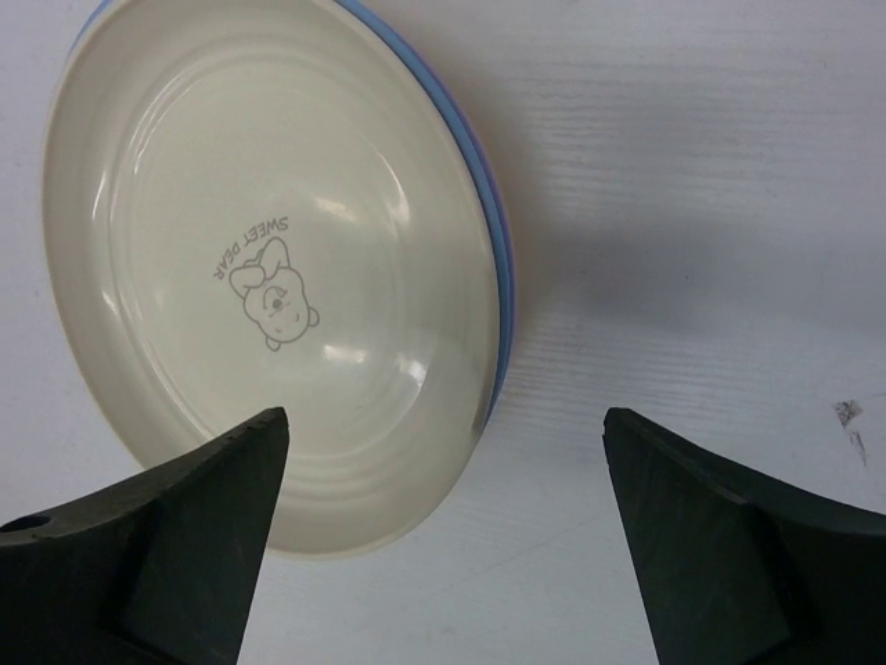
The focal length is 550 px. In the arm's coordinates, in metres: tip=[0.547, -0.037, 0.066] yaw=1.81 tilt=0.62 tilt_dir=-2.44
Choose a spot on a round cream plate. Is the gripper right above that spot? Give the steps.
Round cream plate: pixel (266, 222)
Spot straight below the gripper: (468, 386)
Offset right in the picture ≈ -0.082 m
Offset up in the picture ≈ 0.048 m
Picture right, in the arm's axes = (cos(yaw), sin(yaw)) = (cos(1.81), sin(1.81)) = (-0.237, 0.972)
Picture up, in the arm's axes = (-sin(yaw), cos(yaw)) = (-0.972, -0.237)
Move = offset right × picture right + offset up × picture up = -0.082 × (-0.237, 0.972) + 0.048 × (-0.972, -0.237) = (-0.027, -0.091) m
Goal = tip + move = (0.547, -0.037) + (-0.027, -0.091) = (0.520, -0.128) m
Distance to move = √((-0.027)² + (-0.091)²) = 0.095 m
Lined up (within 0.02 m)? 0.095 ≥ 0.02, so no
